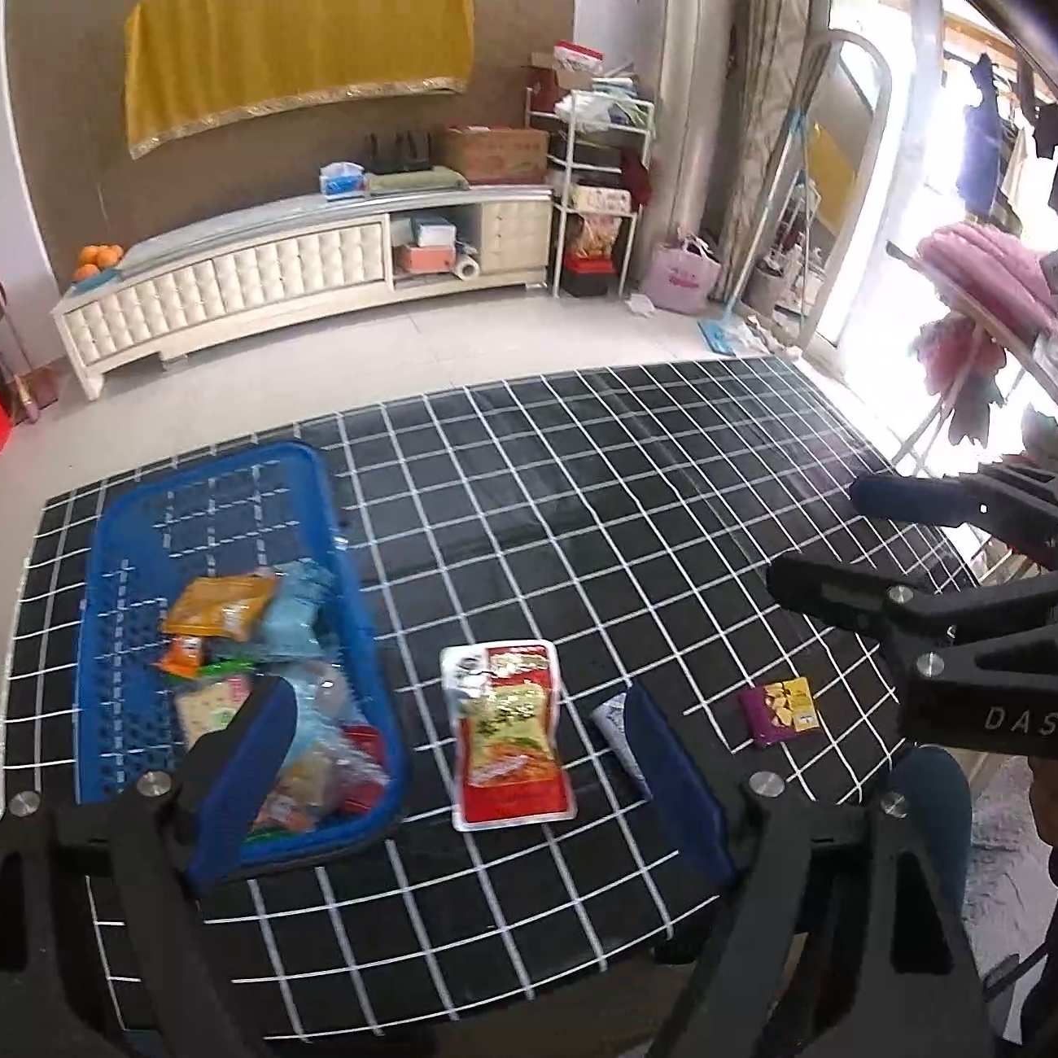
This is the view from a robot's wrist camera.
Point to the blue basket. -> [123, 587]
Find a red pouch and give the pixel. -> [510, 736]
